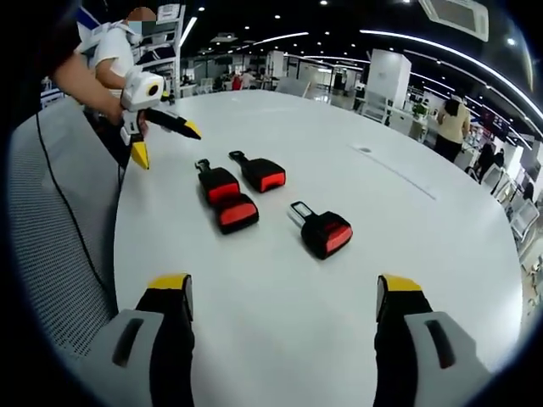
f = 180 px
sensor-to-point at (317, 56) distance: 501.4 cm
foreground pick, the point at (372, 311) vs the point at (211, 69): the point at (372, 311)
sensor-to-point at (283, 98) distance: 106.1 cm
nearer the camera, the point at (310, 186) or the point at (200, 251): the point at (200, 251)
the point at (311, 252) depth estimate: 21.0 cm
